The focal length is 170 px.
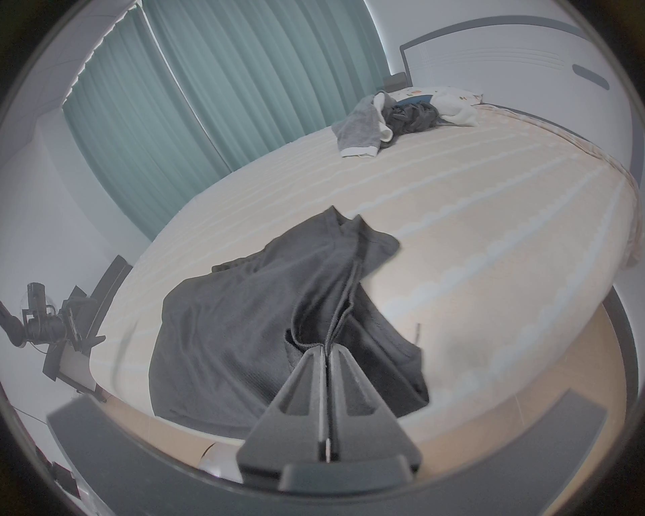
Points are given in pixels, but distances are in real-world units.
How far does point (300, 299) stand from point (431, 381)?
0.351 ft

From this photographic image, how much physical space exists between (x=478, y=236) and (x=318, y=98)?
167.7cm

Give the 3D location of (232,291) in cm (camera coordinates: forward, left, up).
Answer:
(17.1, 9.5, -3.5)

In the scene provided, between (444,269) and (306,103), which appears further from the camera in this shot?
(306,103)

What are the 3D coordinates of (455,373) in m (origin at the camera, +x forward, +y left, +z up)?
(0.083, -0.087, -0.075)

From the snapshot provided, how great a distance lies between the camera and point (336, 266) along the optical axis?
0.14 m

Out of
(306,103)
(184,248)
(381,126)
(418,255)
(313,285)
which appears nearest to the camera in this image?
(313,285)

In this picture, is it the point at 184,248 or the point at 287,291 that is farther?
the point at 184,248

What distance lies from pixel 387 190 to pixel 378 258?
0.14 metres

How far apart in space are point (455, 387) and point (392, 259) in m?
0.12

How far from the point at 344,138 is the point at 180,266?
534 mm

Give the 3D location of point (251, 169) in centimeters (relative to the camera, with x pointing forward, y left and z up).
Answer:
(85.1, 38.6, 48.2)

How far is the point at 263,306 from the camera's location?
5.58 inches

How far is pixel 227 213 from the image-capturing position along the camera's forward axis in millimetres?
458

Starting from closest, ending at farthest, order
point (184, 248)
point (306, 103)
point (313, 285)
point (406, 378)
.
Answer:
point (406, 378)
point (313, 285)
point (184, 248)
point (306, 103)

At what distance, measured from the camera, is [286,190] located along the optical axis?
388mm

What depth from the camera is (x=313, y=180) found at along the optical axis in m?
0.37

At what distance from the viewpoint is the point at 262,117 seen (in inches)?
47.00

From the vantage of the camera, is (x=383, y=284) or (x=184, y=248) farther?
(x=184, y=248)

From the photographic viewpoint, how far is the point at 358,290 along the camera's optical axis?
0.468 feet

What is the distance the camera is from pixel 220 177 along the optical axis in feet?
4.91

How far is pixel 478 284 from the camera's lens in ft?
0.37

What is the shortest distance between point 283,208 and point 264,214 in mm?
48
